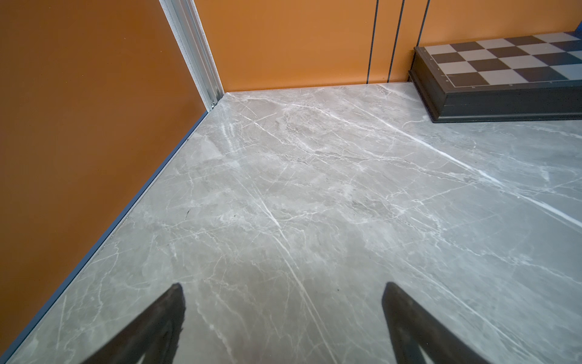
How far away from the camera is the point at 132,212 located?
0.248 m

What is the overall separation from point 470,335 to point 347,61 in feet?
1.312

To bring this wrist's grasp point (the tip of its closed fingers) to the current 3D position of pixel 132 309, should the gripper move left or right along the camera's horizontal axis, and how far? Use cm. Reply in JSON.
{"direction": "left", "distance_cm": 12.7}

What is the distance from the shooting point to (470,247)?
162 mm

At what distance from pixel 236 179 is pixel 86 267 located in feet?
0.563

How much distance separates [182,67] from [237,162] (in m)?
0.269

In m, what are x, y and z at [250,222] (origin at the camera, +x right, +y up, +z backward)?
(-0.035, -0.042, -0.212)

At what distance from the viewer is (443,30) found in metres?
0.330

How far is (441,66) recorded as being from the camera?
0.941 feet

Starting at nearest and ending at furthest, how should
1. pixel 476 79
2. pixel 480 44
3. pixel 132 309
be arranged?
pixel 132 309 < pixel 476 79 < pixel 480 44

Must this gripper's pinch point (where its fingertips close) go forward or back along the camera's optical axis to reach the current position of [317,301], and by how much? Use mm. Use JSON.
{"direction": "forward", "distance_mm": 60}

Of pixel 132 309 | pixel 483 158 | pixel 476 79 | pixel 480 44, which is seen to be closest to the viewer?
pixel 132 309

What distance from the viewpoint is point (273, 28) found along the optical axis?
0.379 metres

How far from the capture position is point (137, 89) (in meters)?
0.325

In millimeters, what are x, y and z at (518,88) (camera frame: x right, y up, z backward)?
(262, 93, -227)

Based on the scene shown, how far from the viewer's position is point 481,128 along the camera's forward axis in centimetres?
24.7

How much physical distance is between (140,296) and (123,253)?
0.057 m

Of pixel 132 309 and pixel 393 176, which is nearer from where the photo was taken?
pixel 132 309

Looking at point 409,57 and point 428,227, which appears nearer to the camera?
point 428,227

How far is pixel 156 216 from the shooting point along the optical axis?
0.780ft

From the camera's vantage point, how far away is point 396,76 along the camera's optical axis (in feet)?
1.272

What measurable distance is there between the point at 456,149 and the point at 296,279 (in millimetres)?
225

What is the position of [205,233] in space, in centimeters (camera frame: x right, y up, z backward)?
(-8.1, -5.3, -21.1)

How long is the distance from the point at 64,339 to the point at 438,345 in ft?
0.848

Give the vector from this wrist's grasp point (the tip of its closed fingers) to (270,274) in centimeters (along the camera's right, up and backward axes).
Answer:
(-1.0, -2.5, -7.9)

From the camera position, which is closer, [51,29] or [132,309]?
[132,309]

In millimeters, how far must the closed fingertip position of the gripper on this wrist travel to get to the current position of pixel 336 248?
96
